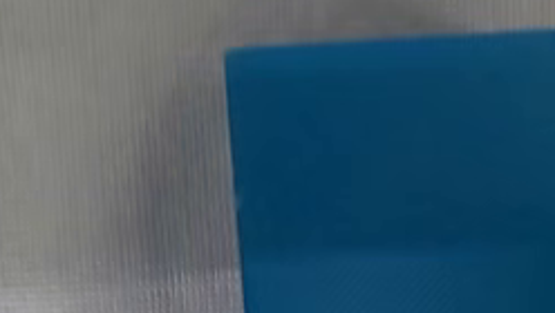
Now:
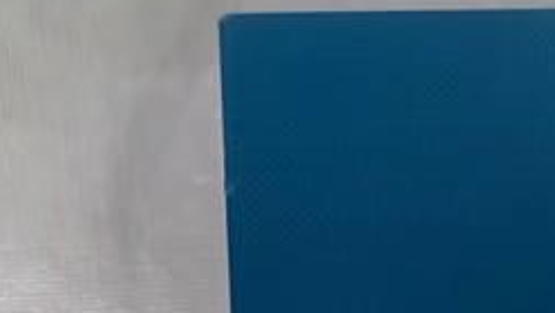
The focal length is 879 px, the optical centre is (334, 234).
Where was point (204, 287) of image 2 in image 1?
hidden
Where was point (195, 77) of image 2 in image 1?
hidden
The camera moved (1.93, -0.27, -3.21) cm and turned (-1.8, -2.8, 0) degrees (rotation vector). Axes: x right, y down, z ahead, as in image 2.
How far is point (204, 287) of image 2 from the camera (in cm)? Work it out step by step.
Same point in image 1: hidden, so can't triangulate
Depth by eye ≈ 16.7 cm
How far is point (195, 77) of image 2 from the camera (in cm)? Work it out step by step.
Same point in image 1: hidden, so can't triangulate
Depth by eye ≈ 16.2 cm
